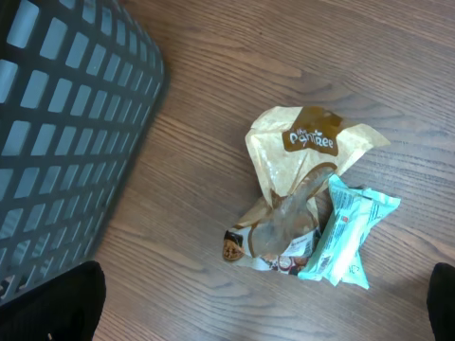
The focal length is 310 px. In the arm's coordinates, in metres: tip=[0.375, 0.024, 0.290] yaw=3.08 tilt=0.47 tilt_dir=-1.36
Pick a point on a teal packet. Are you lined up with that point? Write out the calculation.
Teal packet: at (361, 205)
Spot straight below the gripper: (291, 204)
Gap right in the image ≈ 0.074 m
Gap up in the image ≈ -0.002 m
Image right, in the arm's axes = (cos(yaw), sin(yaw)) = (cos(3.08), sin(3.08)) = (-0.998, 0.062)
Image up, in the arm's axes = (-sin(yaw), cos(yaw)) = (-0.062, -0.998)
Move = gap right × image right + gap up × image up = 0.074 × (-0.998, 0.062) + (-0.002) × (-0.062, -0.998) = (-0.074, 0.007) m
Target = tip + move = (0.375, 0.024) + (-0.074, 0.007) = (0.301, 0.031) m
Distance to move = √((-0.074)² + 0.007²) = 0.074 m
Lined up (within 0.02 m)? 0.074 ≥ 0.02, so no
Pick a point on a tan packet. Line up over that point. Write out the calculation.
Tan packet: at (306, 145)
Spot straight below the gripper: (291, 204)
Gap right in the image ≈ 0.014 m
Gap up in the image ≈ 0.060 m
Image right, in the arm's axes = (cos(yaw), sin(yaw)) = (cos(3.08), sin(3.08)) = (-0.998, 0.062)
Image up, in the arm's axes = (-sin(yaw), cos(yaw)) = (-0.062, -0.998)
Move = gap right × image right + gap up × image up = 0.014 × (-0.998, 0.062) + 0.060 × (-0.062, -0.998) = (-0.018, -0.059) m
Target = tip + move = (0.375, 0.024) + (-0.018, -0.059) = (0.357, -0.035) m
Distance to move = √((-0.018)² + (-0.059)²) = 0.062 m
Lined up before moving (within 0.02 m)? 0.062 ≥ 0.02, so no
